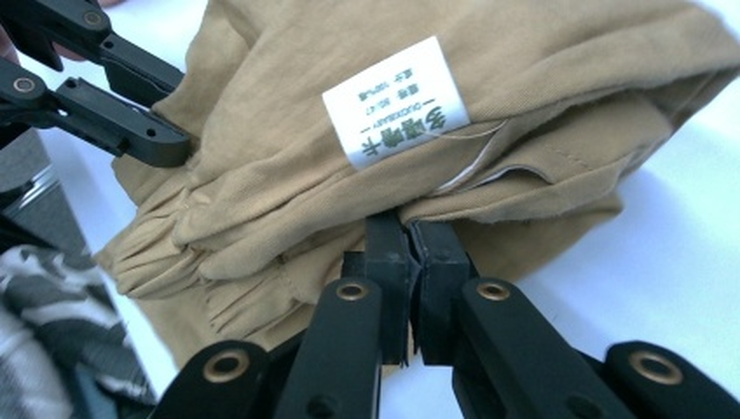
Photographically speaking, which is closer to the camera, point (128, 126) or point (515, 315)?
point (515, 315)

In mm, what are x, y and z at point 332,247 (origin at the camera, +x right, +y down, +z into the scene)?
(-11, 11, 113)

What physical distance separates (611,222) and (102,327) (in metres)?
0.27

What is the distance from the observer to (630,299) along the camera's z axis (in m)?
0.13

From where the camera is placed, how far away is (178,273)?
128 mm

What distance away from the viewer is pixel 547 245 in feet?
0.43

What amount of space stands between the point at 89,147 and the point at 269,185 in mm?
201

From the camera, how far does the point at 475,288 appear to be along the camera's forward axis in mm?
70

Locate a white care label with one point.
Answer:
(395, 103)

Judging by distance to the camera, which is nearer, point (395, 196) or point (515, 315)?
point (515, 315)

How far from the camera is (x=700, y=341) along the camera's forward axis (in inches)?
4.82

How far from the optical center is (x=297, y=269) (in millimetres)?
116

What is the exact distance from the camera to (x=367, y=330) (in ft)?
0.19

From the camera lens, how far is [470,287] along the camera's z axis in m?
0.07

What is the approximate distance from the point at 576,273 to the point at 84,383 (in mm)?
265

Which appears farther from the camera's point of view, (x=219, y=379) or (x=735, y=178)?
(x=735, y=178)

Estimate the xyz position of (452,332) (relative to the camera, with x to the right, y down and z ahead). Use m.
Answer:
(0.017, 0.024, 0.075)
